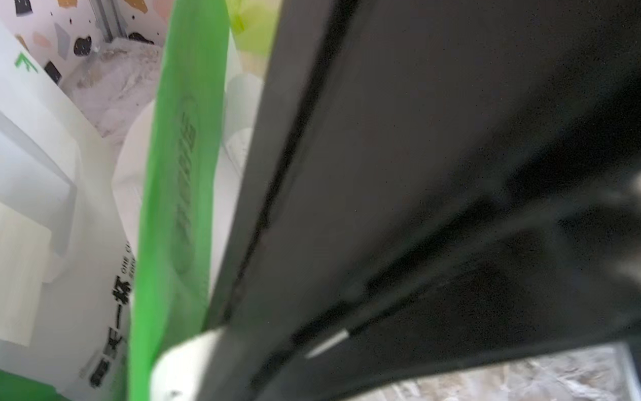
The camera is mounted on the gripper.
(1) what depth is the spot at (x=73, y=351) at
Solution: ~18.0 centimetres
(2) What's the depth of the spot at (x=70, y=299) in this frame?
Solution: ~18.7 centimetres
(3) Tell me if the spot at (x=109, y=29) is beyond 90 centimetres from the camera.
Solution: no
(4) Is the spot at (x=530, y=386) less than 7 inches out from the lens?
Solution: no
